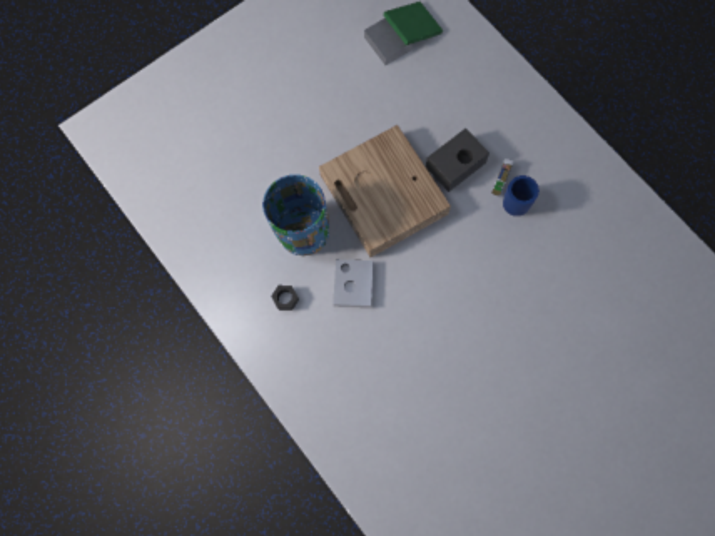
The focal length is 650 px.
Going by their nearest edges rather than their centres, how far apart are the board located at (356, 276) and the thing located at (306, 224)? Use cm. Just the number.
3

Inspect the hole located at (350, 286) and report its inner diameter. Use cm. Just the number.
2

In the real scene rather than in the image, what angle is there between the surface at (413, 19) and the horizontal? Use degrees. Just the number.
20

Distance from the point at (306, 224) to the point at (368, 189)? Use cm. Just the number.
10

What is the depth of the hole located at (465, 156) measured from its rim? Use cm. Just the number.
2

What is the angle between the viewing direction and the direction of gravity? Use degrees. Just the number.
17

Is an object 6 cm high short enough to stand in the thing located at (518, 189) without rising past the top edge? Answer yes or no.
No

